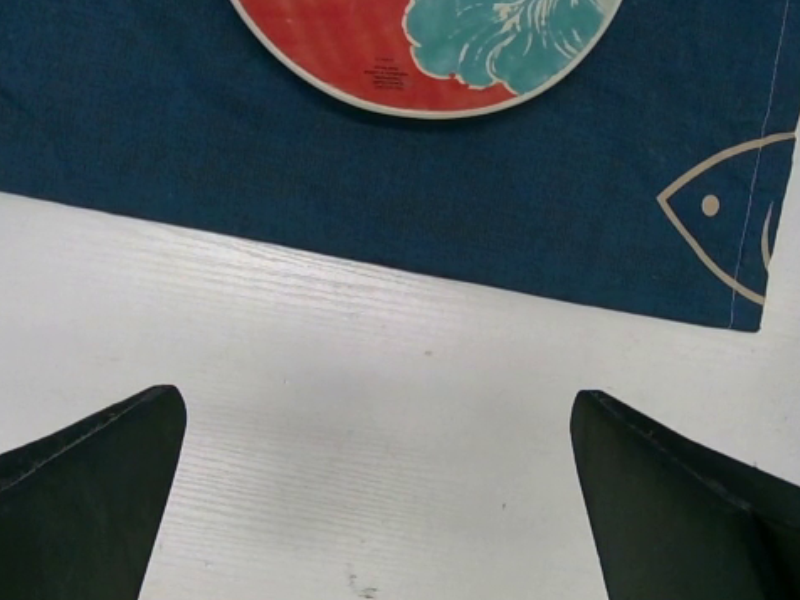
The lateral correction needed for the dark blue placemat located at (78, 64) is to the left.
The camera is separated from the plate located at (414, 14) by 32.2 cm.
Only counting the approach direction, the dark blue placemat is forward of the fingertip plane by 21.2 cm.
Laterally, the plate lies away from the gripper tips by 1.0 cm to the right.
